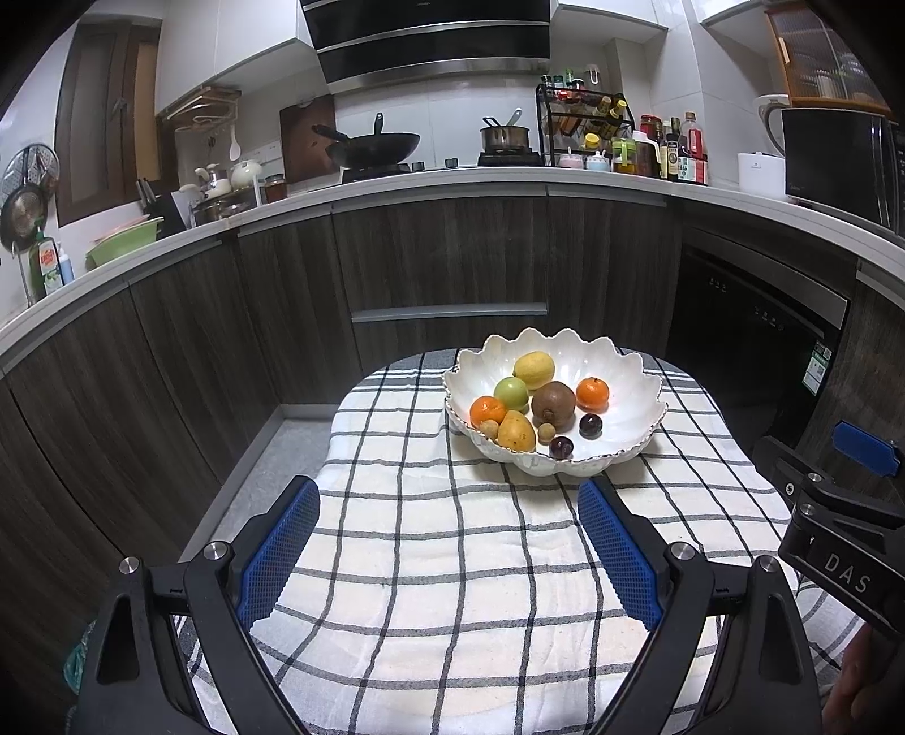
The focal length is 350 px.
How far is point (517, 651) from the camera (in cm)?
21.0
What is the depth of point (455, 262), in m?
0.914
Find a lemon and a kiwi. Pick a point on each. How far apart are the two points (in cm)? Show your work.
Lemon: at (535, 368), depth ≈ 47.3 cm
Kiwi: at (554, 399), depth ≈ 40.7 cm
Gap in the image plane ≈ 4.0 cm
Depth gap = 47.3 − 40.7 = 6.6 cm
Straight-line distance = √(gap in the image plane² + depth gap²) = √(4.0² + 6.6²) = 7.7 cm
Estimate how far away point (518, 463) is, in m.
0.334
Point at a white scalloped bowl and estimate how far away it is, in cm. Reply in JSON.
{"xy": [636, 409], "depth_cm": 40.7}
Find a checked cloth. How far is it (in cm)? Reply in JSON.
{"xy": [447, 595], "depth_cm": 26.2}
